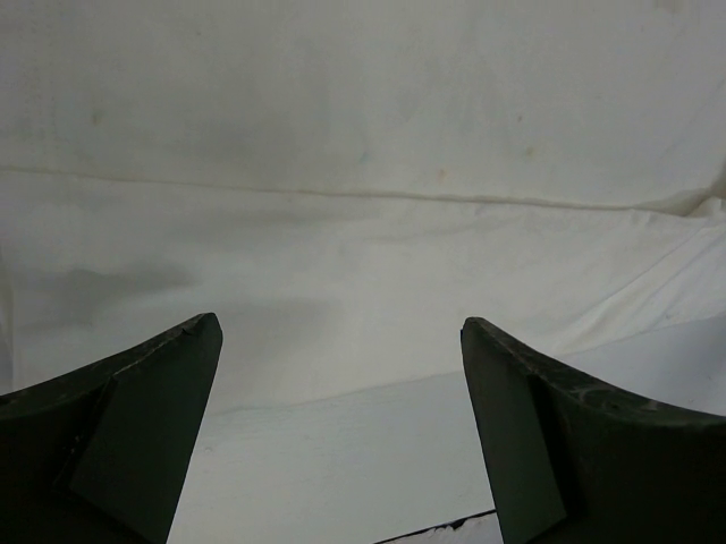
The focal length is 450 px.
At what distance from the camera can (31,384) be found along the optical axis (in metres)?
0.170

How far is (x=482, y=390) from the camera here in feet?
0.415

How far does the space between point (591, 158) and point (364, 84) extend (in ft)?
0.463

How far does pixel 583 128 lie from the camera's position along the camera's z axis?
0.222m

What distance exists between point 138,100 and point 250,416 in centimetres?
15.4

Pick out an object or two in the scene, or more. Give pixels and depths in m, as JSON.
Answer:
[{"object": "cloth", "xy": [363, 227], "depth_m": 0.196}]

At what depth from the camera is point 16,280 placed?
150 mm

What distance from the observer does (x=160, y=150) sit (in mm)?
148

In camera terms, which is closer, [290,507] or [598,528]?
[598,528]

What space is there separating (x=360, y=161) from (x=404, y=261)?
57 mm

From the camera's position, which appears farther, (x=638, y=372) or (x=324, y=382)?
(x=638, y=372)

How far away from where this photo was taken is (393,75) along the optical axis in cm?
16.8

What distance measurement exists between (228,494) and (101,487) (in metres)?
0.186

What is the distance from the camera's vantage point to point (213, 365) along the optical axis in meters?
0.147

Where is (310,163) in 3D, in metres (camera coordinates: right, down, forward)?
(-0.017, -0.043, 0.172)

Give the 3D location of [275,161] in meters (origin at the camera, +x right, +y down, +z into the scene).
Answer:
(-0.029, -0.043, 0.166)

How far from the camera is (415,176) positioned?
0.195m

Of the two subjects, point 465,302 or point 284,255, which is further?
point 465,302
